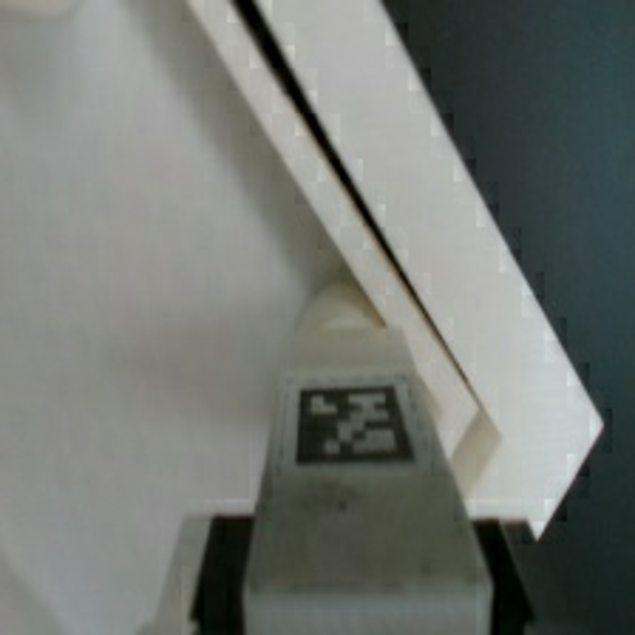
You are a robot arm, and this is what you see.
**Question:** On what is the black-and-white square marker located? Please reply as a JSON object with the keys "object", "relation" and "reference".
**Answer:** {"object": "black-and-white square marker", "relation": "on", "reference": "gripper finger"}

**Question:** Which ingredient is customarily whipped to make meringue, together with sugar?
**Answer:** Egg whites

**Question:** How far away does the point at (361, 426) sit from the point where this was shot, in meters? Round it.
**Answer:** About 0.08m

**Question:** What's the distance to point (15, 214) from the camera position, in meters? Round it.
**Answer:** About 0.14m

**Question:** i need the depth for point (491, 168)
Answer in meters. Round it.
**Answer:** About 0.14m

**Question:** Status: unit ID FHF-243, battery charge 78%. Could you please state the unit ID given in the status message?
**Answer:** The unit ID is FHF-243.

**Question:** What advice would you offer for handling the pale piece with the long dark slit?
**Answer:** It should be held firmly by its outer edges and moved slowly to avoid scraping it against the gripper.

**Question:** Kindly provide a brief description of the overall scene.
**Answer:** A gripper reaches up from the bottom of the view over a pale surface, close to a rounded, cream-coloured item. A long, whitish piece with a dark slit runs diagonally beside it, and the area at the right is dark blue-grey. The image is somewhat blurry.

